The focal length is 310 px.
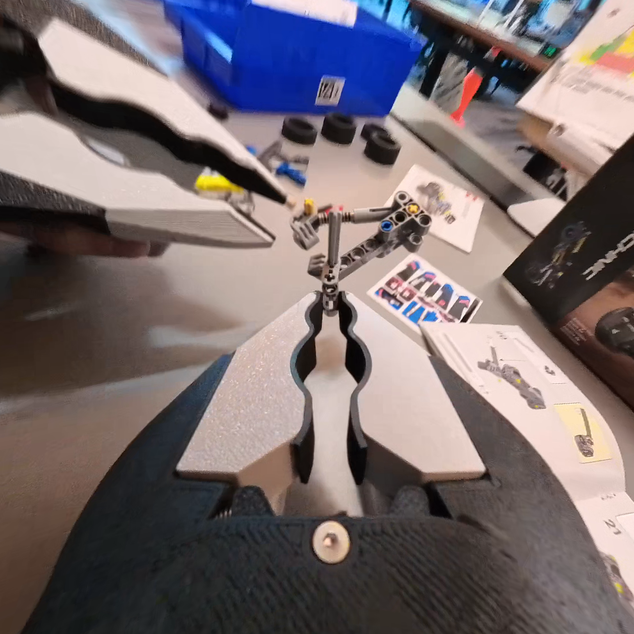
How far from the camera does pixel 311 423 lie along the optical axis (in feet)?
0.265

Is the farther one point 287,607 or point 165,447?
point 165,447

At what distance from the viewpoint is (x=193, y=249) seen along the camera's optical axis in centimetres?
23.6

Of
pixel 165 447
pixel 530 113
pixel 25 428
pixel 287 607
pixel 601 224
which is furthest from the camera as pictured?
pixel 530 113

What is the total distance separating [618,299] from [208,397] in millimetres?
299

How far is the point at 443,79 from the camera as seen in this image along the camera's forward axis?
2.274 metres

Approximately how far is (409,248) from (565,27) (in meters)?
6.140

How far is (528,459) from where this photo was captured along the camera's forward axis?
63mm

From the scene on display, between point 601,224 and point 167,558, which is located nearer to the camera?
point 167,558

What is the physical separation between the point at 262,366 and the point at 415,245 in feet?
0.336

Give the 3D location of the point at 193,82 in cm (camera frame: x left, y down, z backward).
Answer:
(15.4, -29.7, -41.4)

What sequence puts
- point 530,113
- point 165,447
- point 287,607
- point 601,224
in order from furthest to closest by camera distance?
point 530,113
point 601,224
point 165,447
point 287,607

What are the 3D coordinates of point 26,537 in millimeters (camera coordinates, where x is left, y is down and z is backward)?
(109, 84, -122)

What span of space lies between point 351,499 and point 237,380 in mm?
109

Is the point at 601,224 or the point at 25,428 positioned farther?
the point at 601,224

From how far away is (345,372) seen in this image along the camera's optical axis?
0.201m

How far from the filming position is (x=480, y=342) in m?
0.238

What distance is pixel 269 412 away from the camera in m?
0.076

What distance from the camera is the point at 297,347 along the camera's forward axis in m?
0.097

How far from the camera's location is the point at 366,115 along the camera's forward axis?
50.1cm

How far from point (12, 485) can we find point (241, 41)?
1.346 ft

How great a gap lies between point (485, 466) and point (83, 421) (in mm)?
169

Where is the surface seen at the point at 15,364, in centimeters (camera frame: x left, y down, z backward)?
(14.6, 2.3, -16.0)
